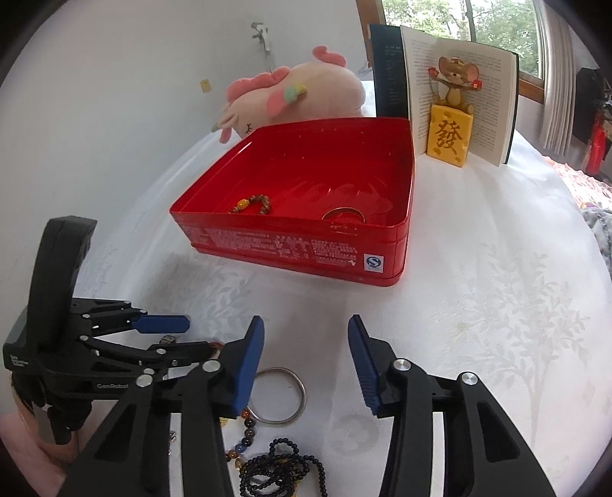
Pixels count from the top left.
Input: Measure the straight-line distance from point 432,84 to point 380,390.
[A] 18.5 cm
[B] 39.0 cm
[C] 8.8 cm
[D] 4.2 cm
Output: B
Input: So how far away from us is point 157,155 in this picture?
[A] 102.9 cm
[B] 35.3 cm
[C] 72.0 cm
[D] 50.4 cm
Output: A
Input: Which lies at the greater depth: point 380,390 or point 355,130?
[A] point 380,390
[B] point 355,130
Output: B
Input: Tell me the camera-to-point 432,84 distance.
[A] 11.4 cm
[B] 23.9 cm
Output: B
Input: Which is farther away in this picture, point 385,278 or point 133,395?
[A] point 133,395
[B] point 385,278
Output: B
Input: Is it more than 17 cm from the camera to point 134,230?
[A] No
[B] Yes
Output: B
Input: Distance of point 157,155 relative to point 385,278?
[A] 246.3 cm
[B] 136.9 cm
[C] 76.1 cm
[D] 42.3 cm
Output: B
